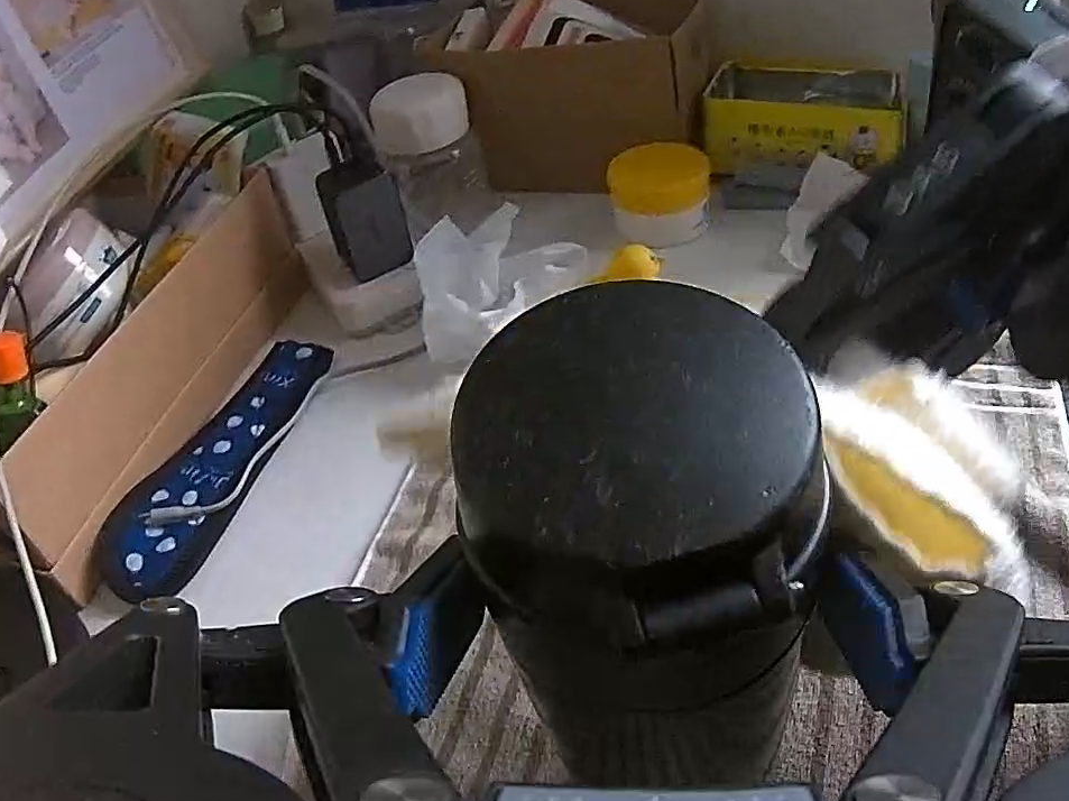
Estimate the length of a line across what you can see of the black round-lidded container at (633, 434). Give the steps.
Physical span ≈ 4.8 cm
Edge pixels: (468, 551), (826, 520)
Span in the image = sqrt((826 - 468)^2 + (551 - 520)^2) = 359 px
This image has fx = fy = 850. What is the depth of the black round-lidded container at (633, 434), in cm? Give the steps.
Distance = focal length * physical span / span in the image = 850 * 4.8 / 359 = 11.4 cm
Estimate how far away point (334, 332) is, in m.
0.50
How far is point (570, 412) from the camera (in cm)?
11.3
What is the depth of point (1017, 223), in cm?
20.4
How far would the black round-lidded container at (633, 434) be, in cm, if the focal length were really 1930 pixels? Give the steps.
Distance = focal length * physical span / span in the image = 1930 * 4.8 / 359 = 25.8 cm
